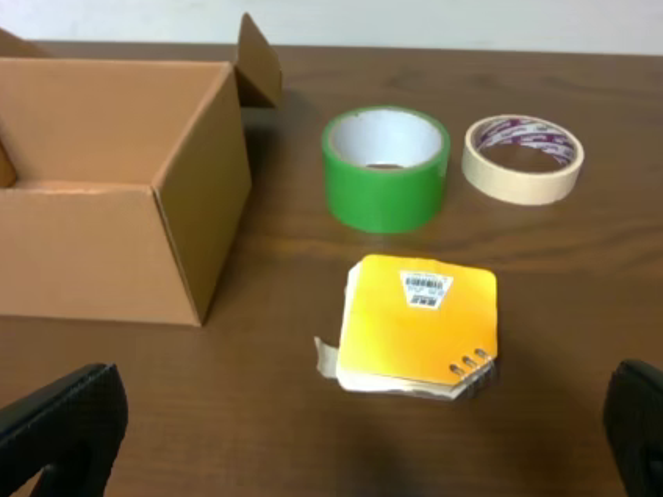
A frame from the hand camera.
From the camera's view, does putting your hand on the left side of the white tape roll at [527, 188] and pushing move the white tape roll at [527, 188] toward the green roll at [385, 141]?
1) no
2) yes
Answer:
1) no
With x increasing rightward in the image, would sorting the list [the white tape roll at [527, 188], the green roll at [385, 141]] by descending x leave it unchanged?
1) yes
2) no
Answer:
1) yes
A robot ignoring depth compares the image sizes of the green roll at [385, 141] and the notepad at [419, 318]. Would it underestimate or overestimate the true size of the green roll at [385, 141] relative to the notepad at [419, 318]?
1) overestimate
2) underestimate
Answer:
2) underestimate
